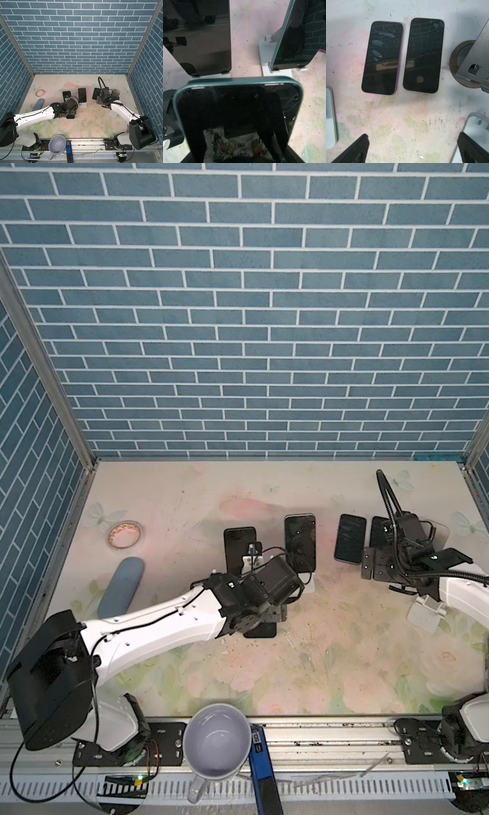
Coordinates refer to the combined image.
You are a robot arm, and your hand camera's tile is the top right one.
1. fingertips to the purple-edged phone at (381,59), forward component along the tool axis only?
around 132 mm
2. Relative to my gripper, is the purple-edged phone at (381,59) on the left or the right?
left
